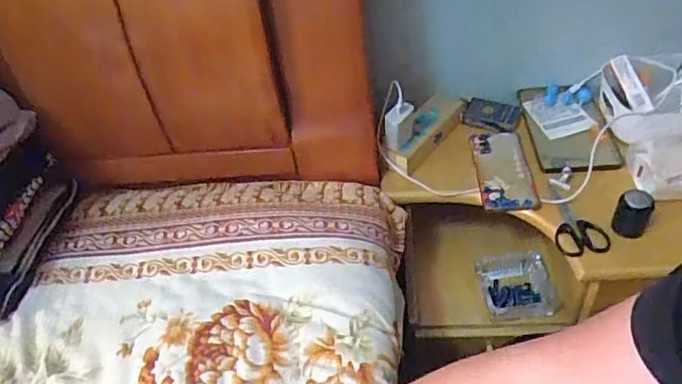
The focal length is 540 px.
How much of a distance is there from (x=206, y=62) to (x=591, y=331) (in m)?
0.531

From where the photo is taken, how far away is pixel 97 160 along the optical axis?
774 mm

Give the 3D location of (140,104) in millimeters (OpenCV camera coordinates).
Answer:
(-270, -118, 725)

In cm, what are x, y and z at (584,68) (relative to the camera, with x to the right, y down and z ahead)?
(40.4, -20.6, 89.3)

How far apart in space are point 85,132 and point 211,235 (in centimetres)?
23.3

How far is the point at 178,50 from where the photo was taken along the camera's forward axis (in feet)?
2.168

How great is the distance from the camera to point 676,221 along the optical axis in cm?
70.0

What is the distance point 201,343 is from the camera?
611 millimetres

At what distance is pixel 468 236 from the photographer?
0.845 meters

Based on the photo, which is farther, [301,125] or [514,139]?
[514,139]

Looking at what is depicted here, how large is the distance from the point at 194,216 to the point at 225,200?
49 mm

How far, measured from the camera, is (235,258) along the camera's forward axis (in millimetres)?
684

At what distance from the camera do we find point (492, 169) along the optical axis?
2.593ft

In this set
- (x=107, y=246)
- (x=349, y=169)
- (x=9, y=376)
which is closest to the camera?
(x=9, y=376)

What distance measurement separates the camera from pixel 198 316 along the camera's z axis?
638mm

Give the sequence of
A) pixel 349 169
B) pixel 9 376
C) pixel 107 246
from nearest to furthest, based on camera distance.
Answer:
pixel 9 376
pixel 107 246
pixel 349 169

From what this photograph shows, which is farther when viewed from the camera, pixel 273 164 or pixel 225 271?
pixel 273 164

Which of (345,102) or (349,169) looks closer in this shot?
(345,102)

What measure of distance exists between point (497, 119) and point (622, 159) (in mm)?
191

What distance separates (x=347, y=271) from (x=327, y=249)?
4.0 centimetres

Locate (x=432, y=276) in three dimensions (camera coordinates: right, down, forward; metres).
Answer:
(0.152, 0.140, 0.893)

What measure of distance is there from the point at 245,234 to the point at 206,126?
16.6cm

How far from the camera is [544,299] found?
31.15 inches
